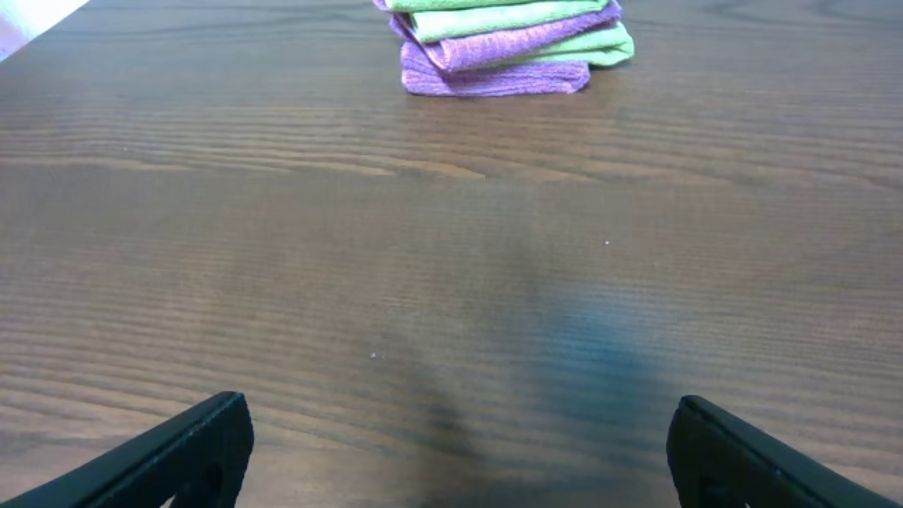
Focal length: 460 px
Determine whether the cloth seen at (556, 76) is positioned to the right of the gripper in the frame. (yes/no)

Yes

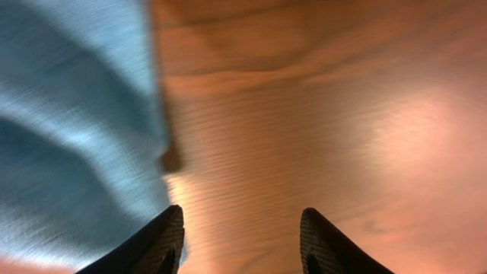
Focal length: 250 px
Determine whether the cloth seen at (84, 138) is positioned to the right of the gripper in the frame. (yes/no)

No

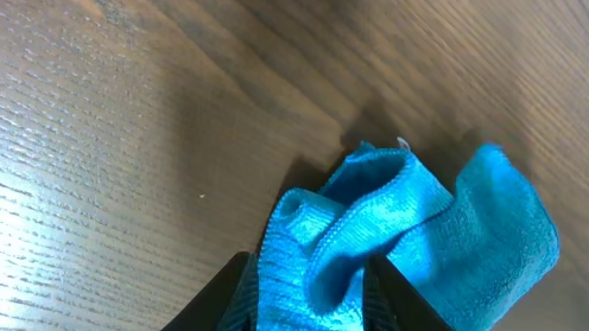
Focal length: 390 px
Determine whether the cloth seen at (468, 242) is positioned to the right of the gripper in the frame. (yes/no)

Yes

